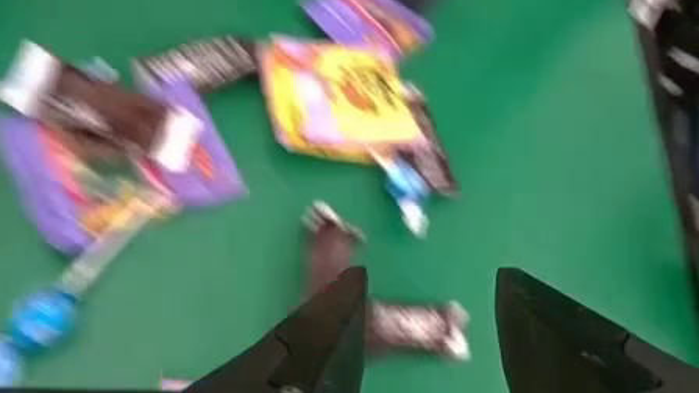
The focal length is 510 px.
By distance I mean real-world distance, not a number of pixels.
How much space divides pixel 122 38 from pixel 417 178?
0.618ft

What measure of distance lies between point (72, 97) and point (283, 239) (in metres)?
0.120

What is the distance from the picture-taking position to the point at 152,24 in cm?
30.7

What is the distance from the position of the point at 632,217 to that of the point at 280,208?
10.21 inches

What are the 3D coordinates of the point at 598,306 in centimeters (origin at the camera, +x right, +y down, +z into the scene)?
(15.6, 6.9, 30.9)

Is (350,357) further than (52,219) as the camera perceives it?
No

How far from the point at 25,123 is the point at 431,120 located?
0.227 meters

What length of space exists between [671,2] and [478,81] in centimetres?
39.5

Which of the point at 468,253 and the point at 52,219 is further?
the point at 468,253

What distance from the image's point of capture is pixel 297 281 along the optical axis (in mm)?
254

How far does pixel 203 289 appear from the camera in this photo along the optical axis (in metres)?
0.237

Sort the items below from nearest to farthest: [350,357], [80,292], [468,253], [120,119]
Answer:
[350,357]
[80,292]
[120,119]
[468,253]

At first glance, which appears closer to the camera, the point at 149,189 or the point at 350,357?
the point at 350,357

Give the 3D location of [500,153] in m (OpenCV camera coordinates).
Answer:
(0.105, -0.030, 0.348)

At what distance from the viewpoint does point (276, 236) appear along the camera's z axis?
263 mm

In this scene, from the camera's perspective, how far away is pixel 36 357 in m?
0.203

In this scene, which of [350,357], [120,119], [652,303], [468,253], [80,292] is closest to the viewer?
[350,357]

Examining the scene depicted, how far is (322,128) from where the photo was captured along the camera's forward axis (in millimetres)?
283

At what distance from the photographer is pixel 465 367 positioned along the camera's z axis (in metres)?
0.260

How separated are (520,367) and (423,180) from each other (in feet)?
0.719

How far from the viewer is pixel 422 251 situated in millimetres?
287

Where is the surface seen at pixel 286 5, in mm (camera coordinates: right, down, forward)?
(-43, -132, 353)

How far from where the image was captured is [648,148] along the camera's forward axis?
0.408 metres
